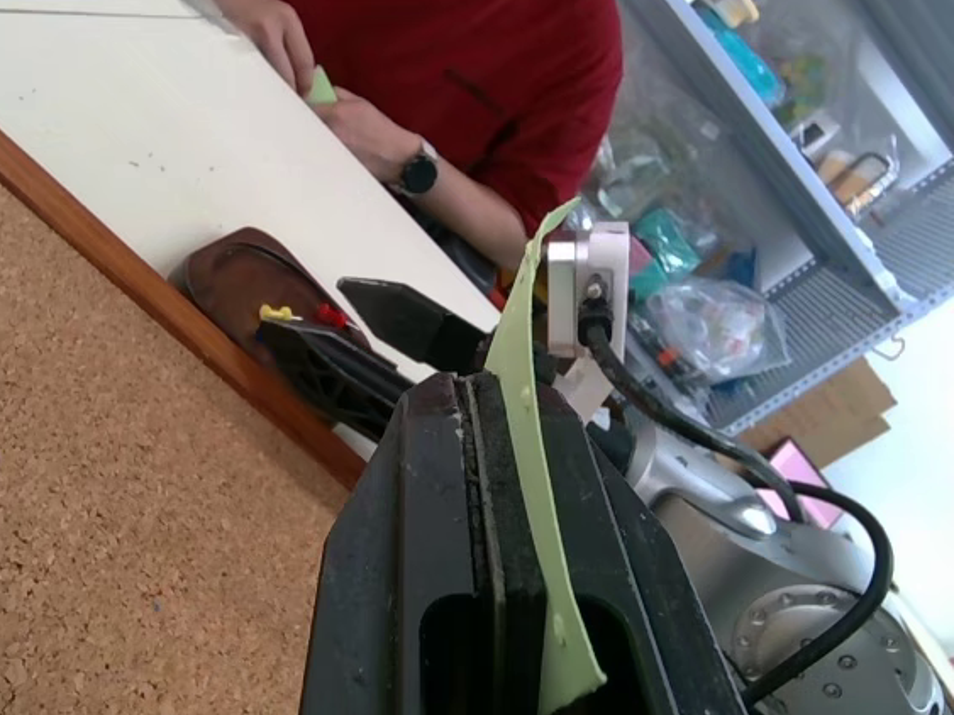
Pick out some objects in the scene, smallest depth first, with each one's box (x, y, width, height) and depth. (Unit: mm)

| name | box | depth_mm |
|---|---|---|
| brown leather pouch | [169, 229, 200, 140] | 277 |
| red push pin | [317, 303, 32, 27] | 320 |
| black wristwatch | [391, 139, 48, 59] | 773 |

